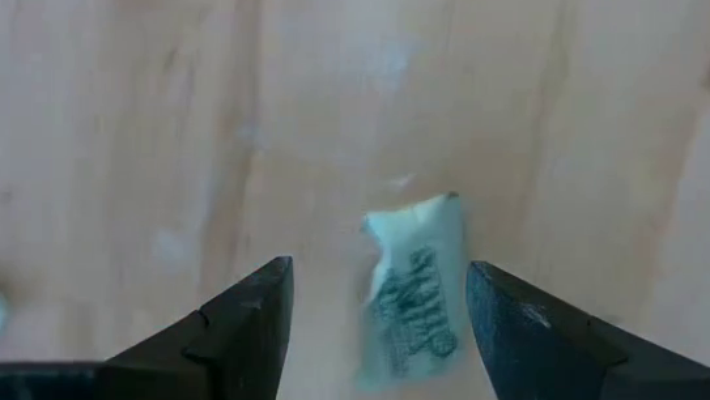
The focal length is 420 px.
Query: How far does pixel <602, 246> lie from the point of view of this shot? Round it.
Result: It's 12 centimeters away.
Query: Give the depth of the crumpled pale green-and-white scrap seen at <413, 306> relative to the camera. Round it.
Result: 12 centimeters, roughly.
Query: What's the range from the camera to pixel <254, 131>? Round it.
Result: About 12 centimeters from the camera.
